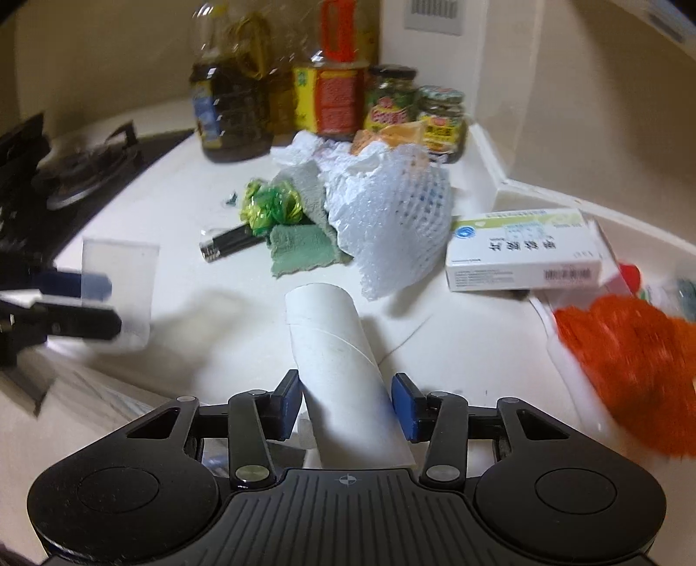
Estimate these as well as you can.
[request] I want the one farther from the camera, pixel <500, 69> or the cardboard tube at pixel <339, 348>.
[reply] pixel <500, 69>
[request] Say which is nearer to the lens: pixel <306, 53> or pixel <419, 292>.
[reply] pixel <419, 292>
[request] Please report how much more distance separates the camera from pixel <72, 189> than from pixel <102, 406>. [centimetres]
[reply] 22.3 cm
